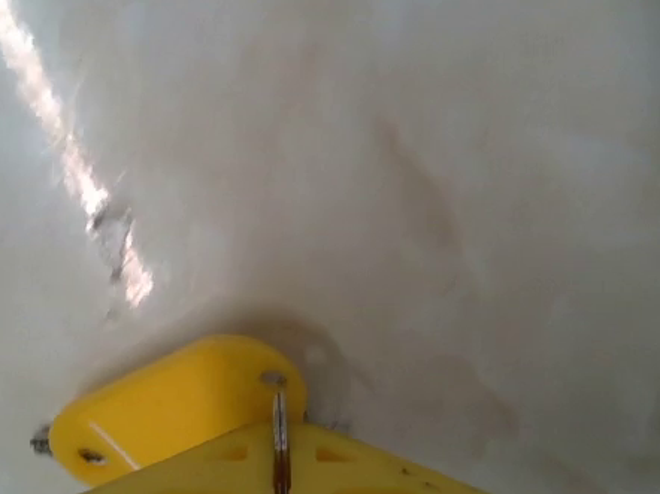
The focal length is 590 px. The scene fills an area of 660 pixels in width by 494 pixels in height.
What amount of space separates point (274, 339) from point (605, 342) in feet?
0.171

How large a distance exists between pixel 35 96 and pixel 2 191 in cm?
1.7

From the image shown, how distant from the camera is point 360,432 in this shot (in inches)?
4.08

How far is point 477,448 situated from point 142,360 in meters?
0.060

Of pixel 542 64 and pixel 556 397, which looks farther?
pixel 556 397

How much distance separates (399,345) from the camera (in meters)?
0.096

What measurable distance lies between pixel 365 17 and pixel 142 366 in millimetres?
66

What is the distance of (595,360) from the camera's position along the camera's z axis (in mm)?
97

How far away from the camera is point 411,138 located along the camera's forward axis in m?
0.083

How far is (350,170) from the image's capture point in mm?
85

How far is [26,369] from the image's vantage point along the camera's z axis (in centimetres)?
9.9

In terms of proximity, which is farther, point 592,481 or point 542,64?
point 592,481

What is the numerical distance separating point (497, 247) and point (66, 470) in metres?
0.088

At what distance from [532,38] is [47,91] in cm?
6.7

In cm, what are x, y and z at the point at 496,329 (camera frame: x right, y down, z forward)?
(2.6, 1.3, 9.5)

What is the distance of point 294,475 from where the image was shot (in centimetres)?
7.3

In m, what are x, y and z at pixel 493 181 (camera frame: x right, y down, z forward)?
(0.023, -0.009, 0.085)

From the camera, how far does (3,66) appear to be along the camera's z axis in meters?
0.078

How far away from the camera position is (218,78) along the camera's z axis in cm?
7.9

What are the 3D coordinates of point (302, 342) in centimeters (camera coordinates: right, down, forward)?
(-0.5, 1.6, 9.6)

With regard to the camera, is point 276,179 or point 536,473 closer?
point 276,179
